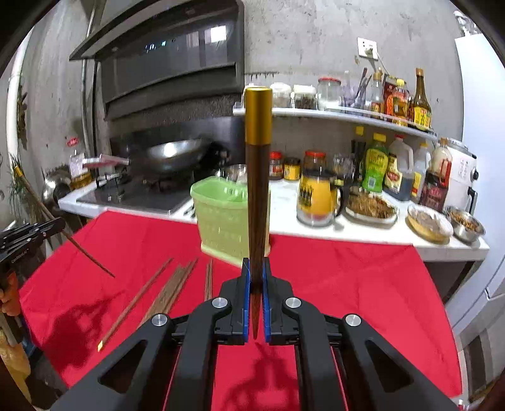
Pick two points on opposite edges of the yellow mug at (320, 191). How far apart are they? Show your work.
True span ≈ 14.5 cm
Opposite edges: (320, 168), (320, 226)
Span in the image = 226 - 168 = 58 px
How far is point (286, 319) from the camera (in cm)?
6.9
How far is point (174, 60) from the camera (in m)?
0.607
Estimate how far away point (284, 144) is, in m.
0.764
